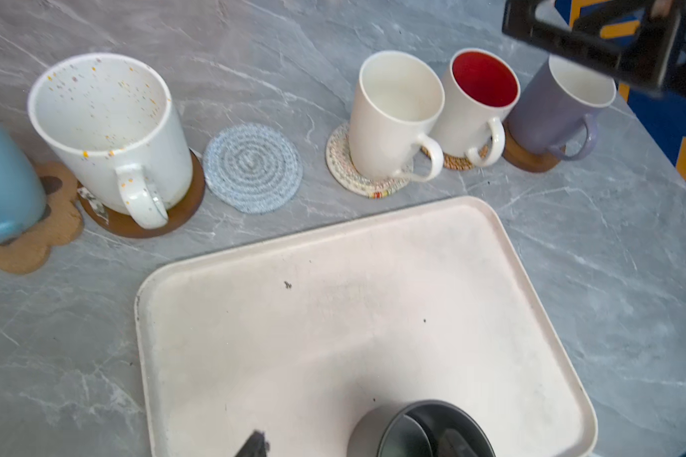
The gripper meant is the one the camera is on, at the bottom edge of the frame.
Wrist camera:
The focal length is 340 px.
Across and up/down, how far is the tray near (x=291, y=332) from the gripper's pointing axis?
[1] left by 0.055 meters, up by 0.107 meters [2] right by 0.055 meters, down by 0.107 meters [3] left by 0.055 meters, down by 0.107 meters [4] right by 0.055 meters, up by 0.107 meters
[3]
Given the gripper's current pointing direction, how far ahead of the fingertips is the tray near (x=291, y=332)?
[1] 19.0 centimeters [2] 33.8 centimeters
[1]
